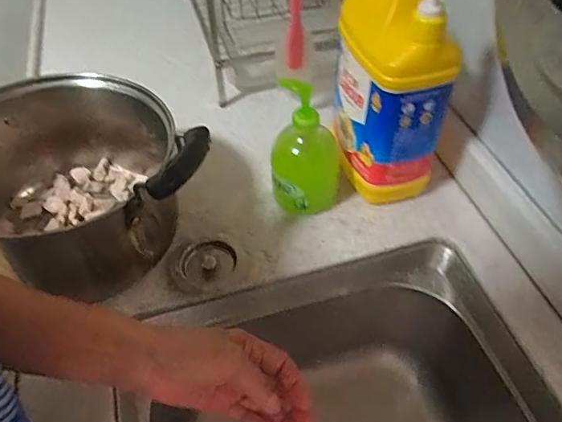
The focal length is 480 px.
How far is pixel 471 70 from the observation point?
0.69m

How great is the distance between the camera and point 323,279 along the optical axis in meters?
0.57

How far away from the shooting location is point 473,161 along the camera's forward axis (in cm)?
61.8

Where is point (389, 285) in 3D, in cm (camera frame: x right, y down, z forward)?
(13.3, 9.1, 58.6)

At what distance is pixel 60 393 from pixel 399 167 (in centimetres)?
43.1

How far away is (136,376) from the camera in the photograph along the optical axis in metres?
0.34

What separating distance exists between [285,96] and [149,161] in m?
0.23

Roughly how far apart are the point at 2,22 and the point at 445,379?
1.47 meters

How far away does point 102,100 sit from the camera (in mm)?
599

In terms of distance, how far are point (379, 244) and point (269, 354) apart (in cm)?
23.7

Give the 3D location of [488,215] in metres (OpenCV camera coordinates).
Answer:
(0.262, 0.006, 0.604)

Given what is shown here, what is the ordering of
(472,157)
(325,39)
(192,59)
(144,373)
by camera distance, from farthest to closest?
(192,59) → (325,39) → (472,157) → (144,373)

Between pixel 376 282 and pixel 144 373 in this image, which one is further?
pixel 376 282

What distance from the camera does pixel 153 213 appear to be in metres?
0.54

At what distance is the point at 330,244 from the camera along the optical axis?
1.893 ft

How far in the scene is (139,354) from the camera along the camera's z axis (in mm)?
342

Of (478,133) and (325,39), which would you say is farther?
(325,39)

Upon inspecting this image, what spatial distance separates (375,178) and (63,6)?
1161 millimetres

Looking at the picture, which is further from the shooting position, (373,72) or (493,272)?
(493,272)

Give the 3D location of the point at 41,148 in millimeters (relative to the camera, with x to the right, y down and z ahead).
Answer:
(-325, -85, 651)

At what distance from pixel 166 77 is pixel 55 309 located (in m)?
0.75

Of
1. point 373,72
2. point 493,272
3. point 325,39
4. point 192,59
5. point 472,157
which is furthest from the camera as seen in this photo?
point 192,59

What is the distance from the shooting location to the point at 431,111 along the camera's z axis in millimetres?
503
